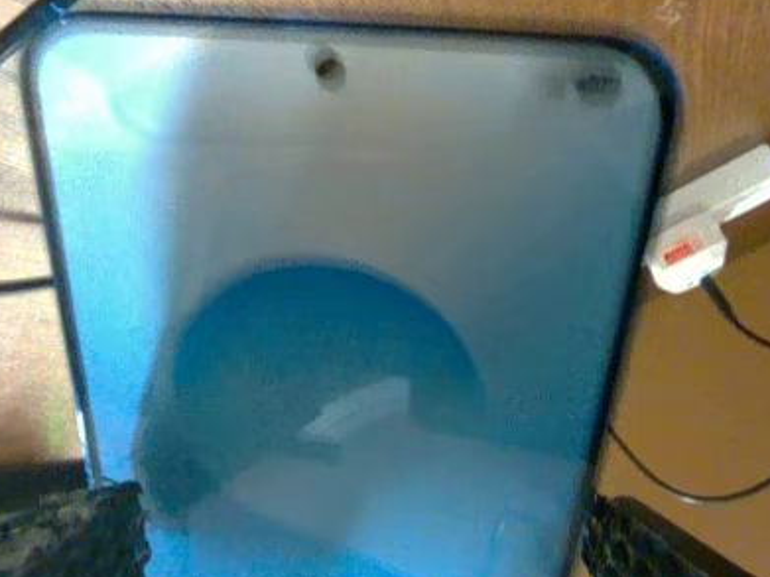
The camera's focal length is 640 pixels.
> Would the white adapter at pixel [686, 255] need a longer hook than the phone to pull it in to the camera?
yes
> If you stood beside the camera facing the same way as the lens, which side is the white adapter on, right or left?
right
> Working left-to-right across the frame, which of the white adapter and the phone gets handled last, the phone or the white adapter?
the white adapter
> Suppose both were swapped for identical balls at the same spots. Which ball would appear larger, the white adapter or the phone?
the phone
